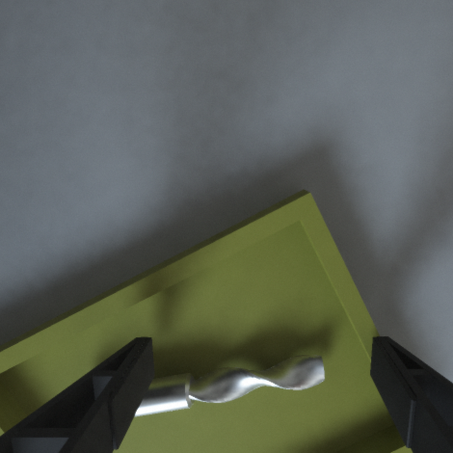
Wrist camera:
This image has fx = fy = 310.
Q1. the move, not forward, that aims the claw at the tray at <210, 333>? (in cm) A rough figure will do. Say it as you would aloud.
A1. two centimetres left, zero centimetres up

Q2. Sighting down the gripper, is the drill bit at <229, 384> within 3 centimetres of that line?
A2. yes

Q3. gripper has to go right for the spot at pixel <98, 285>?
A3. no

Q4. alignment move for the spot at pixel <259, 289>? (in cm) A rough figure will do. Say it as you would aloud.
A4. zero centimetres left, two centimetres up

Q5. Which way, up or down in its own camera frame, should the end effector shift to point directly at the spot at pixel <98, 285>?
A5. up

